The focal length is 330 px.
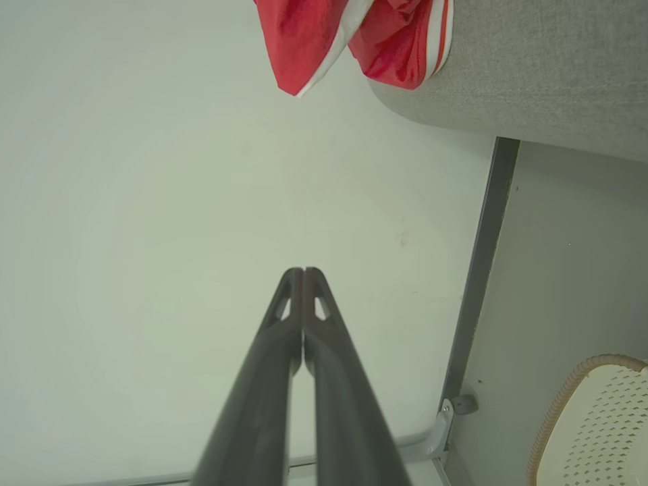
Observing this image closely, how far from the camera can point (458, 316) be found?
76.3cm

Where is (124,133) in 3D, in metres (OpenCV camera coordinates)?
(-0.305, -0.169, 0.507)

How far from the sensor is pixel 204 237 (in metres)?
0.60

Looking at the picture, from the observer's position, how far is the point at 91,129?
497 millimetres

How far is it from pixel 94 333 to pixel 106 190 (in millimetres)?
298

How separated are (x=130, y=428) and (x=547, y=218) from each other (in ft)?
3.28

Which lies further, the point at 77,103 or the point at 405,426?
the point at 405,426

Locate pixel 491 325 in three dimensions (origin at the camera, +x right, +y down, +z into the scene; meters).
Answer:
(0.377, 0.185, 0.729)

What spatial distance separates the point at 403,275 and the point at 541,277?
0.25 meters

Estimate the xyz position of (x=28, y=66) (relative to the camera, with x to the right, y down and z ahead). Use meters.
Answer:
(-0.413, -0.248, 0.449)

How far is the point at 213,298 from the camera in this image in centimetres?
64.8

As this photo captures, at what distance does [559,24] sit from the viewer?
6.00 inches

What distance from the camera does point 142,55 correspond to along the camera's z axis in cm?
47.2

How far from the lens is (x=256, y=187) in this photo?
57.6cm

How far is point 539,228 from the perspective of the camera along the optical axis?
1.932 ft

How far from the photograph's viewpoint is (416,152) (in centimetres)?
59.6

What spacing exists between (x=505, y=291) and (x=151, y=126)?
723 mm

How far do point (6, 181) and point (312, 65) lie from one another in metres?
0.56

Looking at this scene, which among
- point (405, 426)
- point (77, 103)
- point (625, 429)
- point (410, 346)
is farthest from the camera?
point (405, 426)

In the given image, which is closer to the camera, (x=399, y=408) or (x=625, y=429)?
(x=625, y=429)

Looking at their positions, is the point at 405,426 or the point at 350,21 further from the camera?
the point at 405,426

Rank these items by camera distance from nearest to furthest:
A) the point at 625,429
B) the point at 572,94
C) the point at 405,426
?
the point at 572,94
the point at 625,429
the point at 405,426

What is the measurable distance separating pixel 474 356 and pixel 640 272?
1.468 feet
